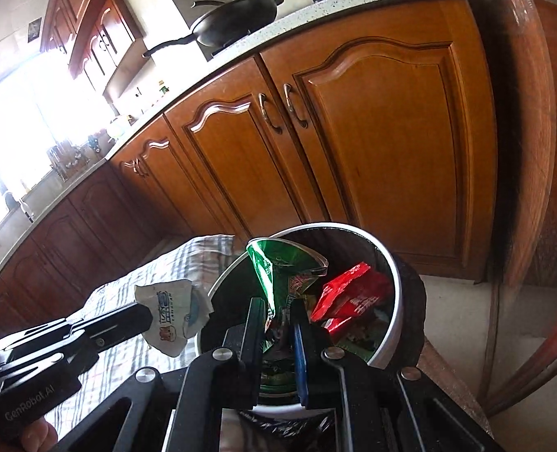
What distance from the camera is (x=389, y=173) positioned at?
0.520m

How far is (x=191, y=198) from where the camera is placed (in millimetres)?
1048

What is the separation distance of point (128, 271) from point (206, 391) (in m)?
1.730

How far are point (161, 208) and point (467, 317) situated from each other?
4.748 ft

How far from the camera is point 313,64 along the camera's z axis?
17.04 inches

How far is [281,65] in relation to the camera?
467 millimetres

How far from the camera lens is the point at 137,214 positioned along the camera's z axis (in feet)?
4.920

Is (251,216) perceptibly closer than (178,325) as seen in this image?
No

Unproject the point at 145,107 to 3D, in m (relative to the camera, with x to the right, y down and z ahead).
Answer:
(-1.034, -0.946, 1.632)

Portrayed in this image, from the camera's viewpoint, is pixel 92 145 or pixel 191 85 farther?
pixel 92 145

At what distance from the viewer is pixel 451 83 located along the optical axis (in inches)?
12.32

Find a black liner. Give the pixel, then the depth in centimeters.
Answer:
[281,426], 15.2 centimeters

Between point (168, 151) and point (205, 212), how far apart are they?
30.9cm

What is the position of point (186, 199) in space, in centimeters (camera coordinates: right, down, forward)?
(-41.5, -12.3, 108.3)

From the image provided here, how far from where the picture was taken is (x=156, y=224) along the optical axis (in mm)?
1537

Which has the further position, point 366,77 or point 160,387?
point 366,77

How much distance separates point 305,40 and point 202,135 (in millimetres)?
460

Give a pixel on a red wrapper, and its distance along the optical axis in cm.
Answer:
(351, 294), 19.9 cm

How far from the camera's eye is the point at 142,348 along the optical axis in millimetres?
272

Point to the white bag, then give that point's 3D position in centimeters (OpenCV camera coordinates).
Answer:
(174, 319), at (-6.8, 6.1, 14.7)

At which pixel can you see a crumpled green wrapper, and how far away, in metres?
[277,269], 0.118 metres
